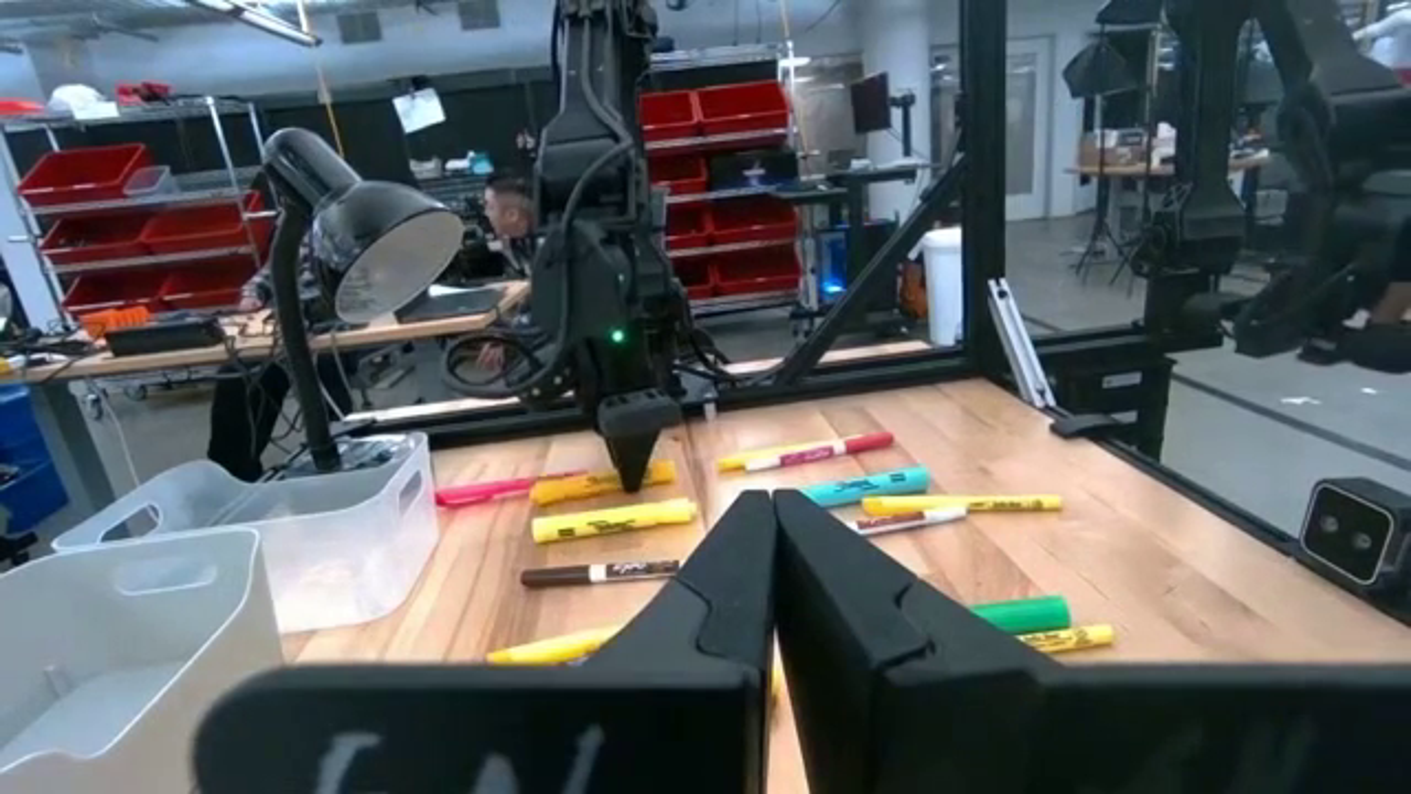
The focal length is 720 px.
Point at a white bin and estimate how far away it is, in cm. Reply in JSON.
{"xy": [139, 631], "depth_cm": 42.2}
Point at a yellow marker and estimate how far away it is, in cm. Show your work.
Pixel: (640, 517)
Endpoints: (532, 531), (695, 508)
Size in the image = sqrt((695 - 532)^2 + (531 - 508)^2) = 165 px
True size ≈ 12.2 cm
Depth = focal length * true size / size in the image = 720 * 12.2 / 165 = 53.2 cm
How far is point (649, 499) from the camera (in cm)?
58.2
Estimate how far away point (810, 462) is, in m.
0.621
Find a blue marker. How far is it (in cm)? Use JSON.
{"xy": [894, 484], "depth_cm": 53.5}
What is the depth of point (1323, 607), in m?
0.371
